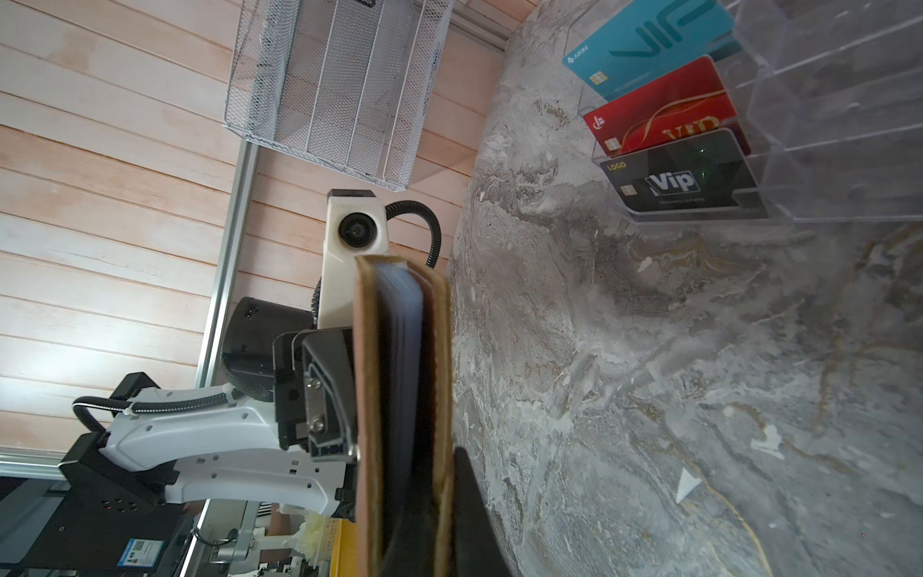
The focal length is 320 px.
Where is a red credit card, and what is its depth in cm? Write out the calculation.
Position in the image: (680, 105)
Endpoints: (601, 145), (723, 86)
Span in the image = sqrt((723 - 601)^2 + (145 - 86)^2) = 136 px
True span ≈ 7.9 cm
Distance from the camera = focal length * true span / span in the image = 320 * 7.9 / 136 = 18.6 cm
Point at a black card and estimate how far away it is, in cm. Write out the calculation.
Position in the image: (684, 175)
Endpoints: (621, 197), (746, 163)
Span in the image = sqrt((746 - 621)^2 + (197 - 163)^2) = 130 px
True span ≈ 7.8 cm
Distance from the camera = focal length * true span / span in the image = 320 * 7.8 / 130 = 19.2 cm
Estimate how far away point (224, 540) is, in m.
0.78
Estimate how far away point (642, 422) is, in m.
0.21
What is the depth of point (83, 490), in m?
0.32
